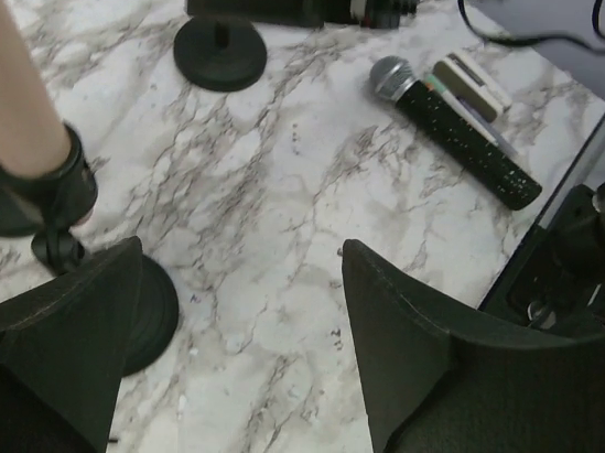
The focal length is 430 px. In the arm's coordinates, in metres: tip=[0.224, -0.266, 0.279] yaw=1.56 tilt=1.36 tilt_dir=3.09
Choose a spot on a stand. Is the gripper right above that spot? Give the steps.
Stand: pixel (222, 56)
Where the gripper would land: (205, 351)
Error right in the picture ≈ 0.000 m
Error up in the picture ≈ 0.320 m
Picture right, in the arm's axes = (cos(yaw), sin(yaw)) = (cos(1.56), sin(1.56)) = (0.011, 1.000)
Picture up, in the arm's axes = (-sin(yaw), cos(yaw)) = (-1.000, 0.011)
Move = error right × picture right + error up × picture up = 0.000 × (0.011, 1.000) + 0.320 × (-1.000, 0.011) = (-0.320, 0.004) m
Target = tip + move = (0.224, -0.266) + (-0.320, 0.004) = (-0.096, -0.262) m
Distance to move = √((-0.320)² + 0.004²) = 0.320 m
Lined up (within 0.02 m)? 0.320 ≥ 0.02, so no
